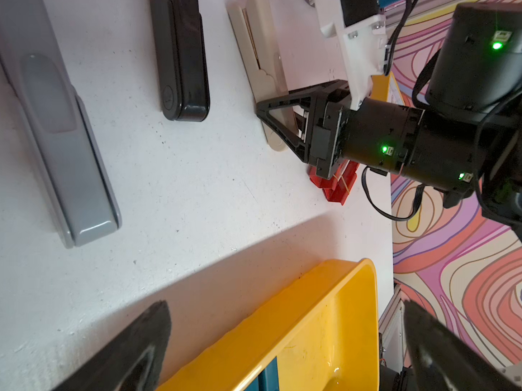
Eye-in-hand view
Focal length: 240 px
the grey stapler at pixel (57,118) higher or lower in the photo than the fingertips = higher
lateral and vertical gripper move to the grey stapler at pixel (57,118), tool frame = left: 112mm / up: 60mm
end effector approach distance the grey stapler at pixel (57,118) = 57mm
